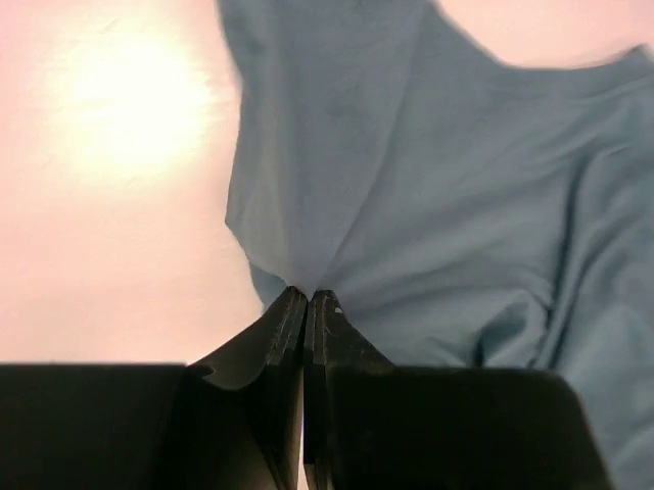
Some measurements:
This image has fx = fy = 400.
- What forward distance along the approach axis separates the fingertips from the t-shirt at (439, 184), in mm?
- 111 millimeters
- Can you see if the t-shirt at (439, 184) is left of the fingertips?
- No
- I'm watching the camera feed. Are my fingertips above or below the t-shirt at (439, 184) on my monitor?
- Below
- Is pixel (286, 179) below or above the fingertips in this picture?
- Above
